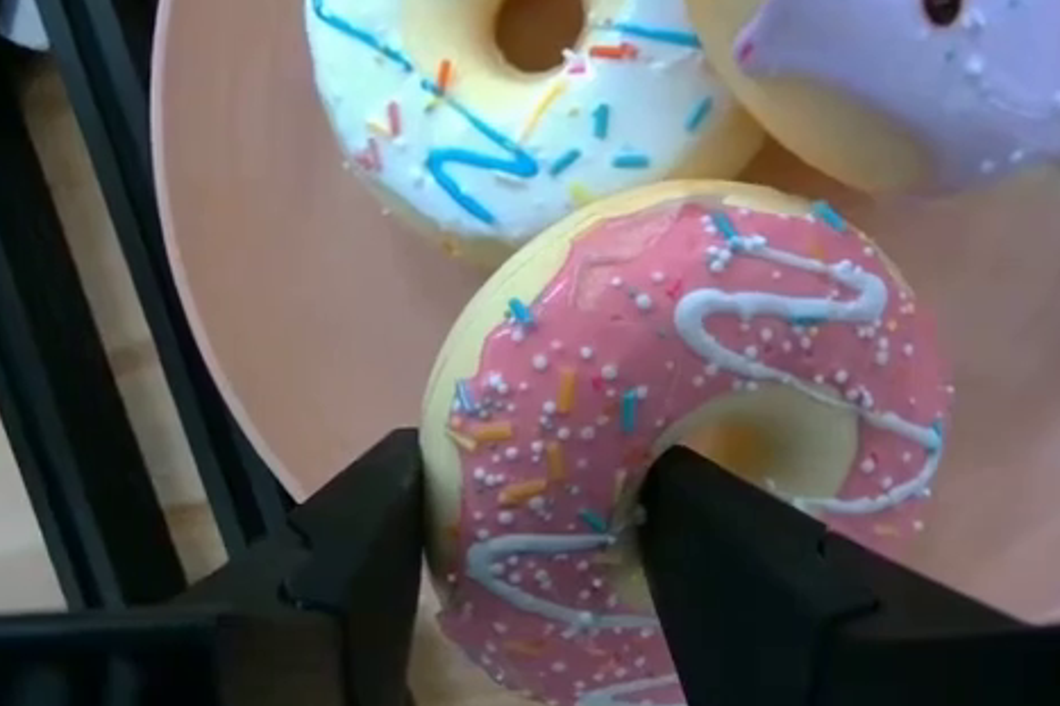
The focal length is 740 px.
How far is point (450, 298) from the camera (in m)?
0.161
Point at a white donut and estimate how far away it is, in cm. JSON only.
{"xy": [489, 146], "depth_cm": 11.6}
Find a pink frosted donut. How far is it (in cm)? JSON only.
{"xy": [704, 321], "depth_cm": 8.9}
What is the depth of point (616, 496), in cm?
9.2
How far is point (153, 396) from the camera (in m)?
0.190
